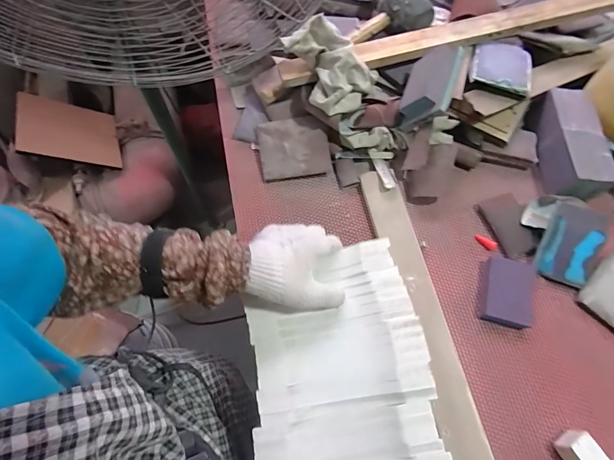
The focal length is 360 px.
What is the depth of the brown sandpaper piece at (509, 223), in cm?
60.5
